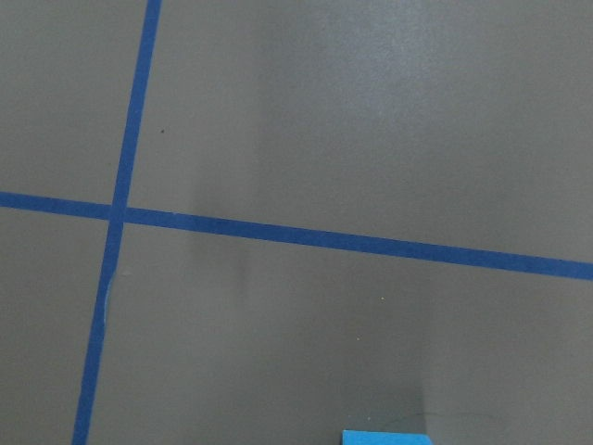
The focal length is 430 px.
**Question:** Guess how far the point at (273, 381) is from the lens.
A) 14.8 cm
B) 26.3 cm
C) 46.8 cm
D) 83.3 cm
**Answer:** B) 26.3 cm

**Question:** What's the 3D distance the point at (273, 381) to the point at (489, 369)?
A) 13.0 cm
B) 22.6 cm
**Answer:** A) 13.0 cm

**Question:** Report the depth value at the point at (198, 167).
A) 28.0 cm
B) 45.8 cm
C) 17.1 cm
**Answer:** A) 28.0 cm

**Question:** How far apart, point to point, are the point at (541, 389) and the point at (397, 206)?
A) 13.7 cm
B) 26.2 cm
**Answer:** A) 13.7 cm

**Question:** distance camera the point at (541, 389)
A) 25.2 cm
B) 35.7 cm
**Answer:** A) 25.2 cm

